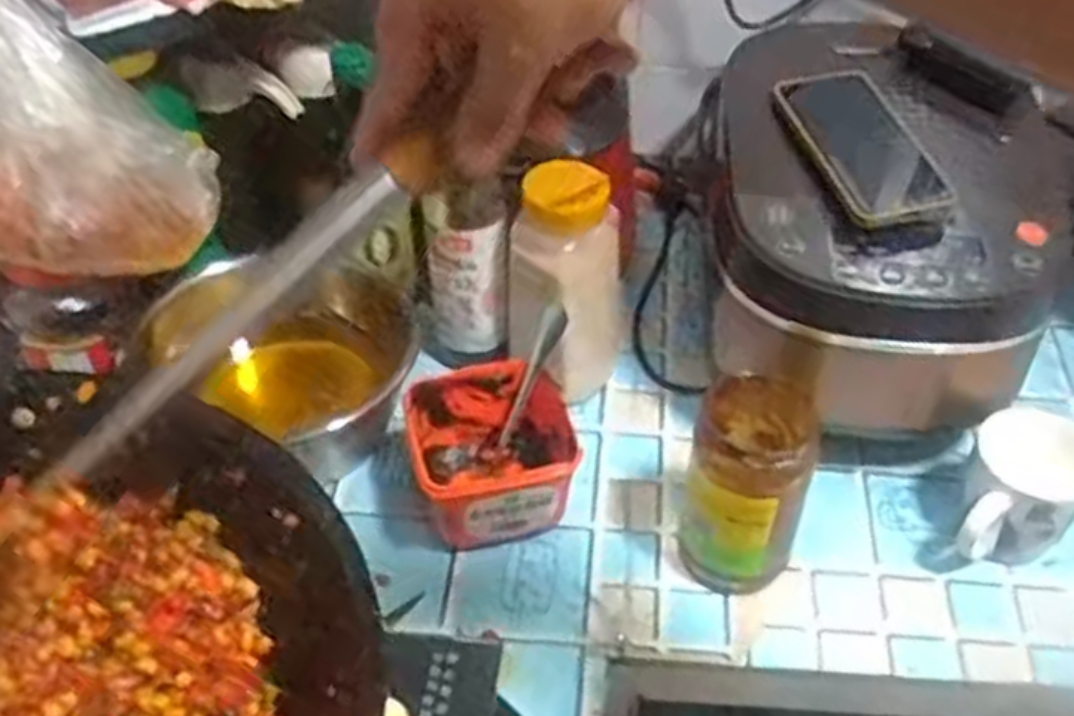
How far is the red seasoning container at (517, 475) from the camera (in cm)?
79.5
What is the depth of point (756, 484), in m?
0.72
